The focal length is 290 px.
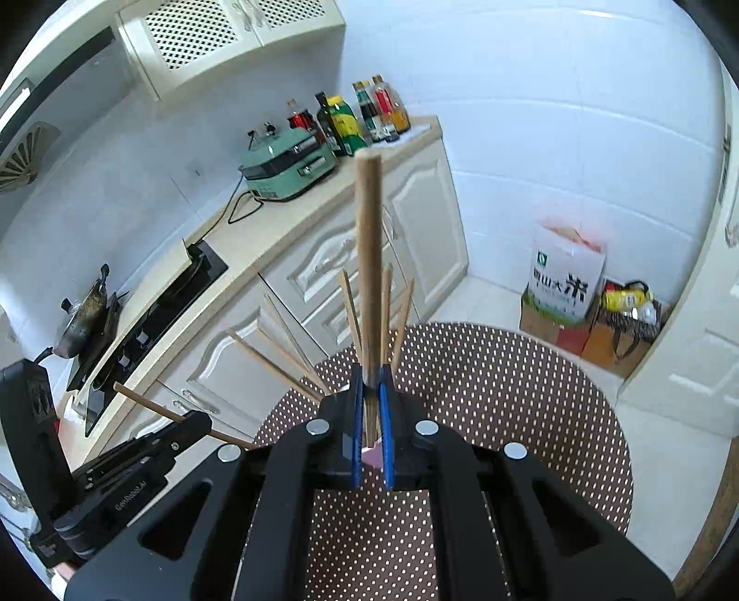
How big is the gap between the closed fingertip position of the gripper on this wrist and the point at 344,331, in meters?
0.824

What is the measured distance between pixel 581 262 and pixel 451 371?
24.45 inches

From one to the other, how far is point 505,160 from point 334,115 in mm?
592

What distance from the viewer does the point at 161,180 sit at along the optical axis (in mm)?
800

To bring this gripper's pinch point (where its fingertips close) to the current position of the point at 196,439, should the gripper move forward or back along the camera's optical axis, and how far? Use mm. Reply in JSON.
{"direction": "forward", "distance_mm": 22}

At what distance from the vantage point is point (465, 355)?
1.277ft

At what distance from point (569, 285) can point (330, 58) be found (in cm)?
128.8

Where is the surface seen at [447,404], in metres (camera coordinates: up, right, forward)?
(-0.135, 0.104, 0.351)

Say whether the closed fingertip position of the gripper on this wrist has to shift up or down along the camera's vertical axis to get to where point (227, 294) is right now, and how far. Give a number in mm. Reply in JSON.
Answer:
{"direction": "up", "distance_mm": 56}

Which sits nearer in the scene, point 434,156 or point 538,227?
point 538,227

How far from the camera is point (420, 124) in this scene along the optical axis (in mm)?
909

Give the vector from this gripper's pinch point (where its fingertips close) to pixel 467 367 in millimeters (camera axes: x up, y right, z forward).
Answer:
(-54, 136, 246)

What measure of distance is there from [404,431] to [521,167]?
3.181 feet

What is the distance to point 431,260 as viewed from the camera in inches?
44.43

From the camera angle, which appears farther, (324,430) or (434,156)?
(434,156)

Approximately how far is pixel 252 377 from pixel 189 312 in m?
0.267

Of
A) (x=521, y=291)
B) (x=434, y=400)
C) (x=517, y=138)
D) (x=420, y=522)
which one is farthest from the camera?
(x=521, y=291)

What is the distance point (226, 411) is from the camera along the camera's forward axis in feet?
2.415

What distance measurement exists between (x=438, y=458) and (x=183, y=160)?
3.964ft

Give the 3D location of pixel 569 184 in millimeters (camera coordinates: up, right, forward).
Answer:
(366, 622, 669)

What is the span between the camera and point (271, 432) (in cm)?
40.9

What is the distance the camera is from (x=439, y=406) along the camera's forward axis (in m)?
0.352

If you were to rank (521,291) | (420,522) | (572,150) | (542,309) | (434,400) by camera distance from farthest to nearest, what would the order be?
1. (521,291)
2. (542,309)
3. (572,150)
4. (434,400)
5. (420,522)

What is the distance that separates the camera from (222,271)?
0.669 meters

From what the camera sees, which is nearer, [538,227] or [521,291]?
[538,227]

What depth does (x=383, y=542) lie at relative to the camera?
0.823 ft

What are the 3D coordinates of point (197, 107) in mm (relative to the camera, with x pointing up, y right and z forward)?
(755, -667, 757)
